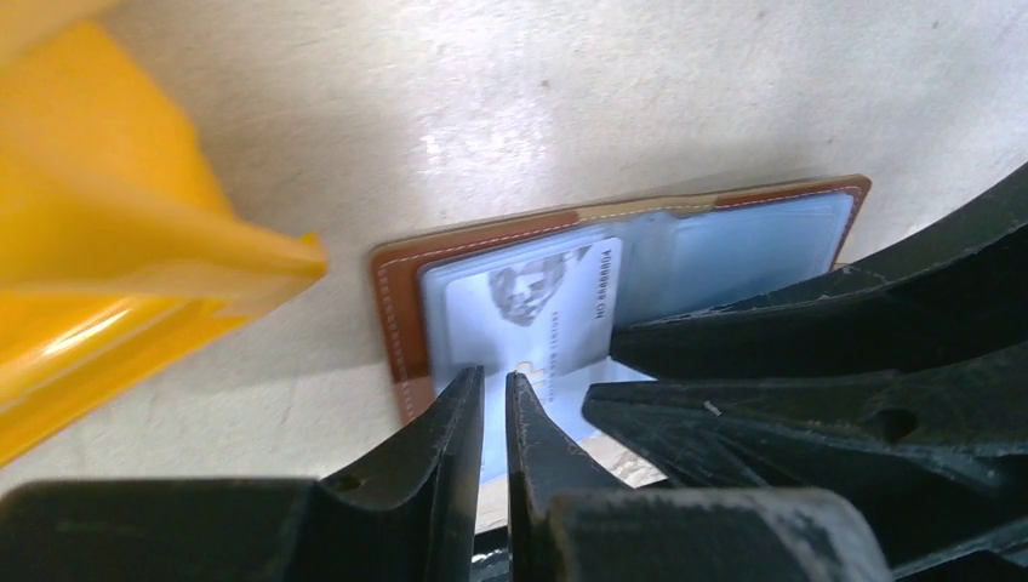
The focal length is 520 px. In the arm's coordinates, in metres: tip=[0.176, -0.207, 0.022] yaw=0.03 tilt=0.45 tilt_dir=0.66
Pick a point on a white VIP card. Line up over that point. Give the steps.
White VIP card: at (530, 309)
Going straight down, the gripper lands at: (485, 365)
Error right in the picture ≈ 0.015 m
Error up in the picture ≈ 0.017 m
Picture right, in the arm's axes = (cos(yaw), sin(yaw)) = (cos(0.03), sin(0.03)) = (1.000, 0.030)
Picture up, in the arm's axes = (-sin(yaw), cos(yaw)) = (-0.030, 1.000)
Move = error right × picture right + error up × picture up = 0.015 × (1.000, 0.030) + 0.017 × (-0.030, 1.000) = (0.014, 0.017) m
Target = tip + move = (0.176, -0.207) + (0.014, 0.017) = (0.190, -0.190) m
Distance to move = √(0.014² + 0.017²) = 0.022 m
Lined up before the move (within 0.02 m)? 0.022 ≥ 0.02, so no
